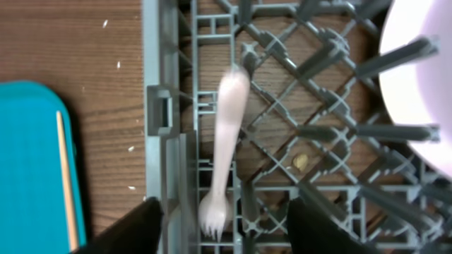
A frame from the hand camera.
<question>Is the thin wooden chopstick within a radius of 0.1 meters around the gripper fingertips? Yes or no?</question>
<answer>no</answer>
